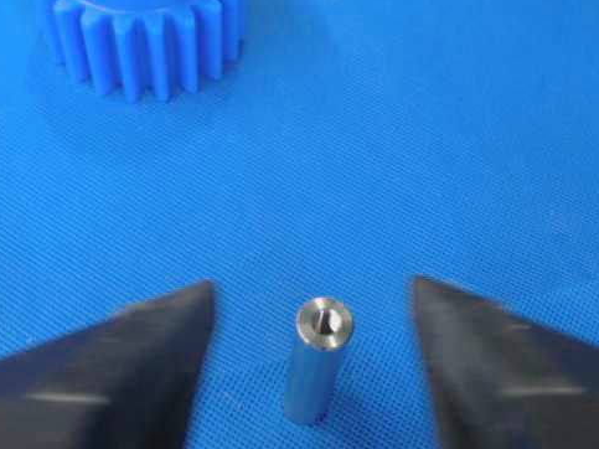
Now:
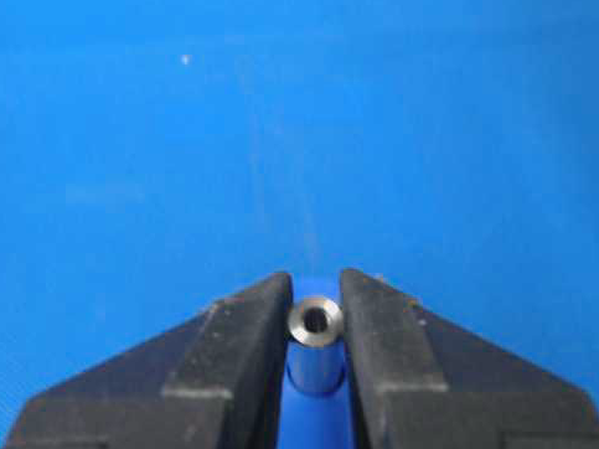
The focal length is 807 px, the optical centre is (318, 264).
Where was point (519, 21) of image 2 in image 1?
out of view
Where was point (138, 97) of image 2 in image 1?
out of view
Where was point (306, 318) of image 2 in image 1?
moved
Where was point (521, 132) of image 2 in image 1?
out of view
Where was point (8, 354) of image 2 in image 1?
out of view
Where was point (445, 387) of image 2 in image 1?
on the gripper
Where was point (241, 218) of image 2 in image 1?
out of view
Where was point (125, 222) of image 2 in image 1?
out of view
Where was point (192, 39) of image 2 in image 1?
out of view
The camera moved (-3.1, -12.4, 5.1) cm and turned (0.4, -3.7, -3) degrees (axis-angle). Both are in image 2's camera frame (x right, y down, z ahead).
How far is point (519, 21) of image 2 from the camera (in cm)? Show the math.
Same point in image 1: out of view, so can't triangulate
Depth by eye ~ 31.1 cm
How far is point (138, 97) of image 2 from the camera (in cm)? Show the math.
Same point in image 1: out of view, so can't triangulate
Depth by eye ~ 28.0 cm
